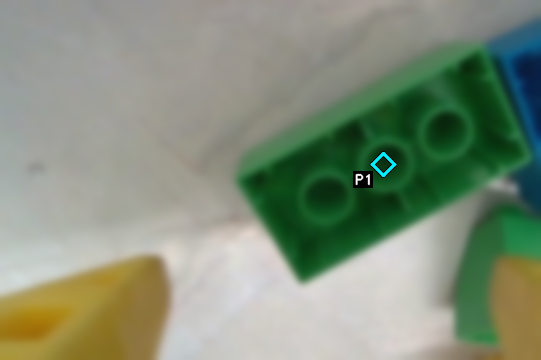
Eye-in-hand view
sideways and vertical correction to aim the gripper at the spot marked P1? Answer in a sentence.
Correction is 14 mm to the right and 12 mm up.

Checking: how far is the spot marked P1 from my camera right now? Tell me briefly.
Looks like 112 mm.

